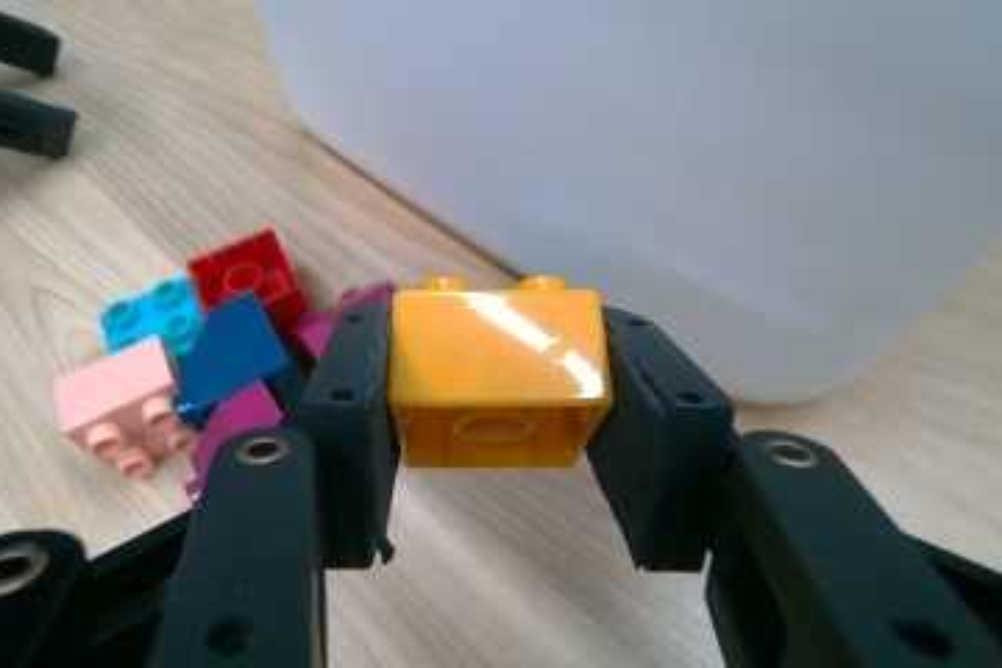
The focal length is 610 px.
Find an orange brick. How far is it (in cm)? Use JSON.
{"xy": [499, 377], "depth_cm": 9.3}
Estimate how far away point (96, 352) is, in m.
0.22
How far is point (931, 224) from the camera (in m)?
0.11
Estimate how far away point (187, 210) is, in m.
0.26
